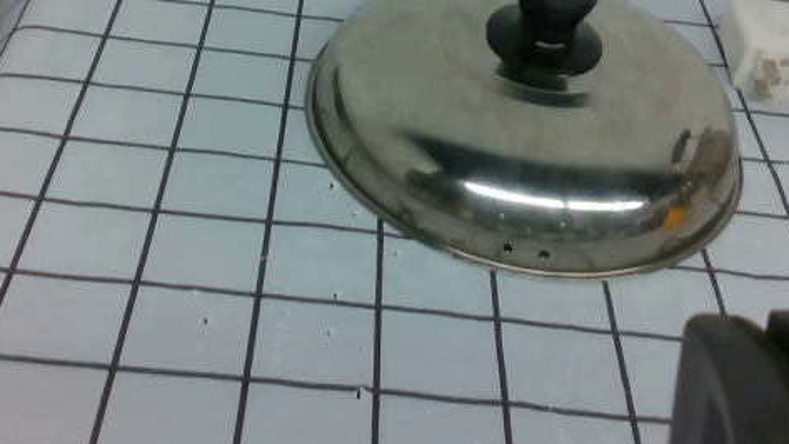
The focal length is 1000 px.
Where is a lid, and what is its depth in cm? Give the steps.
Pixel: (526, 129)
Edge pixels: (307, 121), (734, 121)
Size in pixels = 734 - 307 = 427 px
Physical size ≈ 21.2 cm
Depth = focal length · physical size / size in pixels = 1000 · 21.2 / 427 = 49.6 cm
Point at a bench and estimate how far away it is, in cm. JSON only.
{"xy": [170, 221], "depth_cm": 43.9}
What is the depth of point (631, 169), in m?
0.450
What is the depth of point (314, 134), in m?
0.497
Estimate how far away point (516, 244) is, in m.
0.441
